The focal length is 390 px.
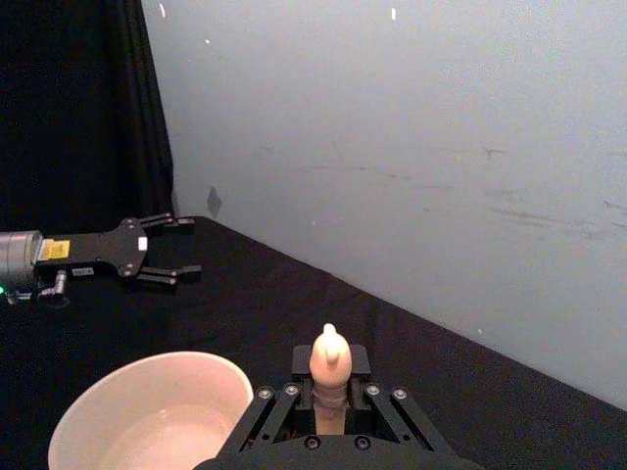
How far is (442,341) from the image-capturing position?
443 millimetres

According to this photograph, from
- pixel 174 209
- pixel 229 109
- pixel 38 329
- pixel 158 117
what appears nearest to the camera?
pixel 38 329

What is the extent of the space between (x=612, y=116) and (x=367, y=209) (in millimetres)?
284

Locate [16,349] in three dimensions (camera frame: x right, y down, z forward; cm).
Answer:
(-35.9, 13.9, 46.5)

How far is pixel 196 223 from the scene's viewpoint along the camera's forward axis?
874 mm

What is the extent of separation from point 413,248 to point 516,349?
160 millimetres

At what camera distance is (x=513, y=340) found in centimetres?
41.8

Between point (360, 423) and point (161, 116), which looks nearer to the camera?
point (360, 423)

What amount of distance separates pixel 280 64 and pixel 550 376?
538 millimetres

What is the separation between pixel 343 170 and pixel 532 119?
251 mm

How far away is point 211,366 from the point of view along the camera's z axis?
32.1 cm

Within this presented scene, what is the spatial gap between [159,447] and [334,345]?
250 mm

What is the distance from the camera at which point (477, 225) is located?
0.418 m

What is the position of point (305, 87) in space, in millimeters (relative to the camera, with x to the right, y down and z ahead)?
(-9, -215, 560)

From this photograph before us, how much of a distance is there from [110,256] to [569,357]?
0.464 metres

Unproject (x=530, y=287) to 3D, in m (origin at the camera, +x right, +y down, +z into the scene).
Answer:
(0.224, 0.053, 0.391)

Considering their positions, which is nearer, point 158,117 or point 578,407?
point 578,407

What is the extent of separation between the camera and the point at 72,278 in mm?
373

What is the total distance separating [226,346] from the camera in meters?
0.462

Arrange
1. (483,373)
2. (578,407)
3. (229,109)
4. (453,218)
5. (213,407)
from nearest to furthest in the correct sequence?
(213,407)
(578,407)
(483,373)
(453,218)
(229,109)

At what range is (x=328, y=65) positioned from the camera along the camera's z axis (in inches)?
20.28

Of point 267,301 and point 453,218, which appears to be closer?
point 453,218

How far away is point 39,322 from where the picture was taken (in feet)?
1.709
